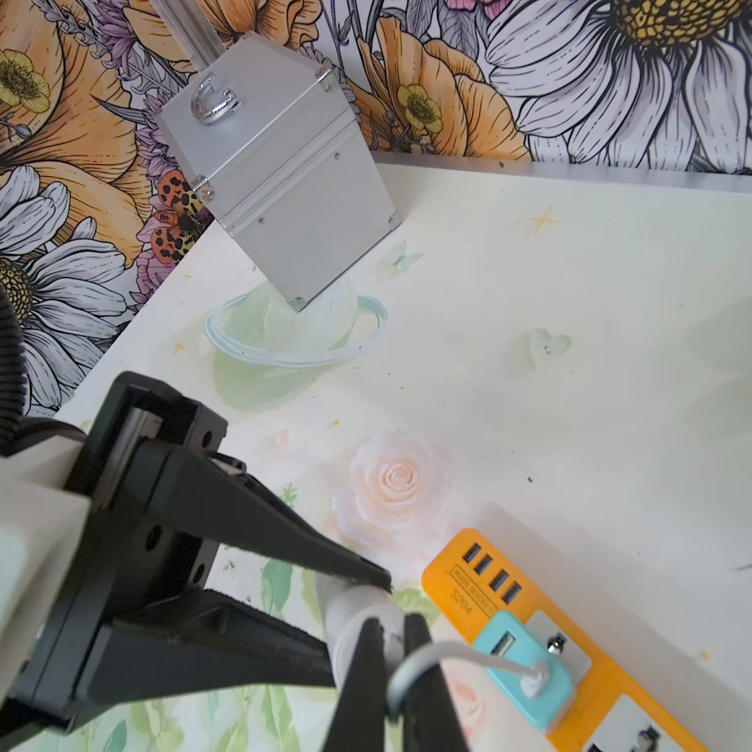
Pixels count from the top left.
At what distance from the camera does the silver case appear? Give it in centimeters. No need to be exact. Return JSON.
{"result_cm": 39}
What does the silver case measure across? Give it in centimeters. No need to be exact. Return JSON.
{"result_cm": 16}
